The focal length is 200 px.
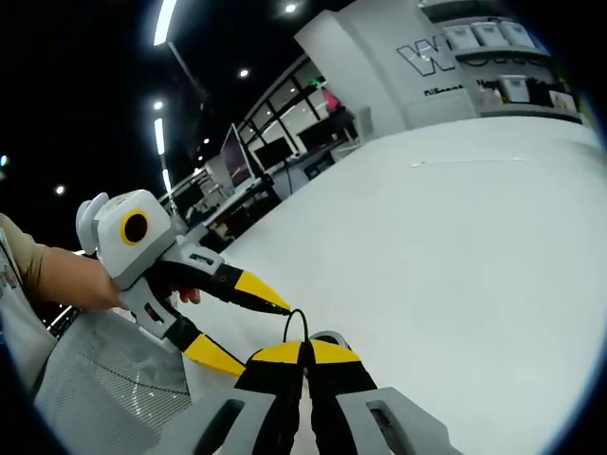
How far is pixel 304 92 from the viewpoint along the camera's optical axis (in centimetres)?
285.5

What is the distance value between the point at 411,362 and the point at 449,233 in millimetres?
151

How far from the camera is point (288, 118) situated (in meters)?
3.422

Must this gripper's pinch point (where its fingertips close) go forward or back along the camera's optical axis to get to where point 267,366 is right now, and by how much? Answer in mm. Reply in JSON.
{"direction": "back", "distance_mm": 55}

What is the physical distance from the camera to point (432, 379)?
0.089 meters

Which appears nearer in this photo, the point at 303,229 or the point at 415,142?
the point at 303,229

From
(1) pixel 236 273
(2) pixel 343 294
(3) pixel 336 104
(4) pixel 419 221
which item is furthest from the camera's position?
(3) pixel 336 104

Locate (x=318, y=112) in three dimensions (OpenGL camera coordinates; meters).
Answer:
(0.207, 2.241, -3.000)

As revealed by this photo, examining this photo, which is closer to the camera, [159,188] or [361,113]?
[361,113]

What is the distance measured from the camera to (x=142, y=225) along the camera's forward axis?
112 millimetres

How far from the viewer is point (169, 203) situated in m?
3.896

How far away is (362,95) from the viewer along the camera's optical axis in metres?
1.741

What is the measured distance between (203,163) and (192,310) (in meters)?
4.820

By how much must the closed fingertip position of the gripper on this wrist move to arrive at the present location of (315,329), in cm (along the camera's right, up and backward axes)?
(0.5, -2.5, -5.7)

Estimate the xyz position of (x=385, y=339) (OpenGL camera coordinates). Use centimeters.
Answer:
(6.3, -7.9, -13.7)

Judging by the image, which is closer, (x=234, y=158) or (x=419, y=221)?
(x=419, y=221)

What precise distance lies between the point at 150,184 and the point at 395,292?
4.864 m

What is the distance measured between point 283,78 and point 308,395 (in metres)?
4.022

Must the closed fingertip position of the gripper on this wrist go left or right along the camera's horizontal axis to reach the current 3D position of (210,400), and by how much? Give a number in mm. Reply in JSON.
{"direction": "left", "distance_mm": 36}

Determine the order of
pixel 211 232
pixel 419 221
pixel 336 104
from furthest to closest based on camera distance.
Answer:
pixel 211 232
pixel 336 104
pixel 419 221

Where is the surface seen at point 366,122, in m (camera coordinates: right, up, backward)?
(0.668, 1.306, -1.885)

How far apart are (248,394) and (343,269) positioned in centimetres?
20.1

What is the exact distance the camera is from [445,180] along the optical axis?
0.909ft

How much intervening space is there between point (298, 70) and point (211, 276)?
151.11 inches

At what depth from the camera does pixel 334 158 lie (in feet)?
6.837

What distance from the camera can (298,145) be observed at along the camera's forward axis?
3696mm

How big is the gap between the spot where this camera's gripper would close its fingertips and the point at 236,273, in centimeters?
7.4
